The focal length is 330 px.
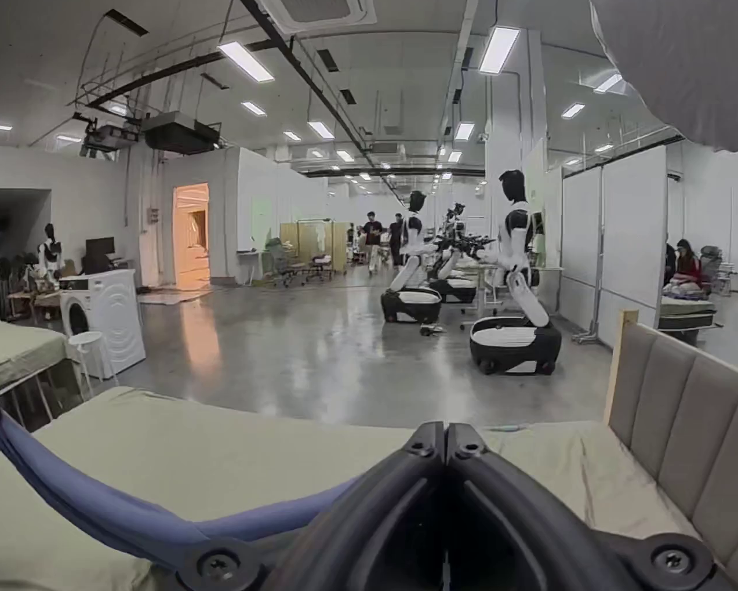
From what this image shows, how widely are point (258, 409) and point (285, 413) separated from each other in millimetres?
201

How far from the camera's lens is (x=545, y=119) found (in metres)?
4.954

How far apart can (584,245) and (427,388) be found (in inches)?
92.45

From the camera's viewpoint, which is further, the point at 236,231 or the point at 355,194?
the point at 355,194

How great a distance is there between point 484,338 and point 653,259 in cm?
144.7

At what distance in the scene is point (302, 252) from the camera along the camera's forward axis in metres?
7.982

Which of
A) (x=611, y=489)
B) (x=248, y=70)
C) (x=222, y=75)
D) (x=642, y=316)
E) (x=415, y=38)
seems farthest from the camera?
(x=222, y=75)

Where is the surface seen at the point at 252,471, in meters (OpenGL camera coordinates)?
(-0.328, -0.456, -0.775)

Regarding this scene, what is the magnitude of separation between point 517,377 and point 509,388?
20.0 cm

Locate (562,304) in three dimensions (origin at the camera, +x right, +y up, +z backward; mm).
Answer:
(2380, -117, -3599)

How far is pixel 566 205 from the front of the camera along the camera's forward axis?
11.138 ft

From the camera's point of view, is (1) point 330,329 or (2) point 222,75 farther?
(2) point 222,75

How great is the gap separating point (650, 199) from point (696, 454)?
2224 mm

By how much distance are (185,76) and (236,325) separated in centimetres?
650.4

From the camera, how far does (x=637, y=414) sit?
638 mm

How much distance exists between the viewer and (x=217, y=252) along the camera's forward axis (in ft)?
23.864

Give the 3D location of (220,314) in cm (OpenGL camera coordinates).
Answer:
(-229.9, -29.0, -481.2)

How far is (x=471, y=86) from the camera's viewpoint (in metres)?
6.182

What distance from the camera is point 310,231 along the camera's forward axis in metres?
7.900

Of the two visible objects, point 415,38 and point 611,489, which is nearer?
point 611,489

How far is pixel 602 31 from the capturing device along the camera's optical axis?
645 mm

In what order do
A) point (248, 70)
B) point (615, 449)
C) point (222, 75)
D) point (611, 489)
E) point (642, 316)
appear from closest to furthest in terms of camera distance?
point (611, 489) → point (615, 449) → point (642, 316) → point (248, 70) → point (222, 75)

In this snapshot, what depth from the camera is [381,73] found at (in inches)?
261.16
